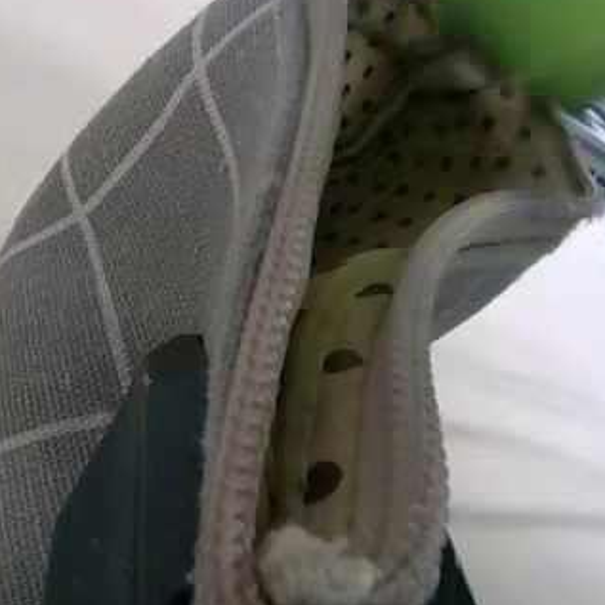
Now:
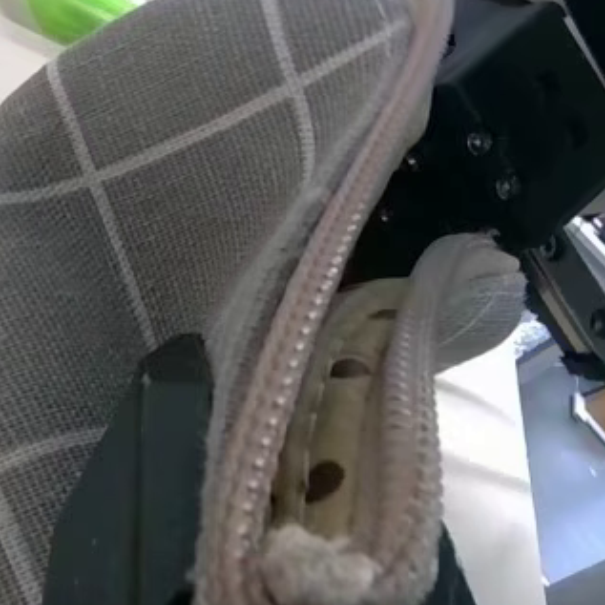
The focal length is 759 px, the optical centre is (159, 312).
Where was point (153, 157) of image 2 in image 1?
moved
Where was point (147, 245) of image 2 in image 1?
moved
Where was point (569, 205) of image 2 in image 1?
moved
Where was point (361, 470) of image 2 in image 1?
on the gripper
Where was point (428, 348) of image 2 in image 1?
on the gripper
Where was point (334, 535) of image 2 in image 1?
on the gripper
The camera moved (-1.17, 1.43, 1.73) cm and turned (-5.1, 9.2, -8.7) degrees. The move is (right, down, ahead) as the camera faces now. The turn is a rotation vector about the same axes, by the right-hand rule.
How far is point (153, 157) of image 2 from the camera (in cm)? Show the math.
Same point in image 1: it moved, so can't triangulate
Depth ≈ 10.6 cm
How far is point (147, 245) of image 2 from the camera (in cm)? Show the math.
Same point in image 1: it moved, so can't triangulate
Depth ≈ 10.5 cm
